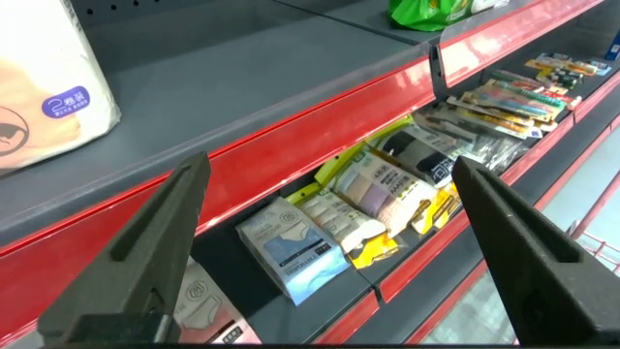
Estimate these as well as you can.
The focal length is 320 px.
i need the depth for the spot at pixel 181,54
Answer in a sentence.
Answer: In this image, the depth of the spot at pixel 181,54 is roughly 30.1 cm.
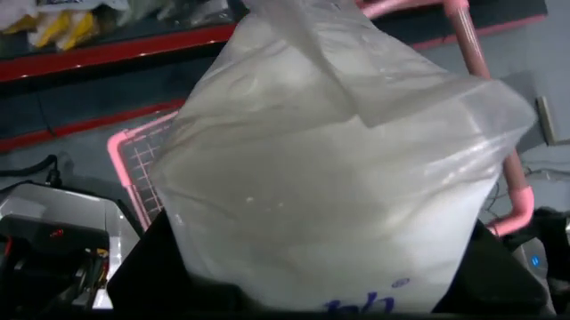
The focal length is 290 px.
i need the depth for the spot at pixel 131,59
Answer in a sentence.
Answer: In this image, the depth of the spot at pixel 131,59 is roughly 68.1 cm.
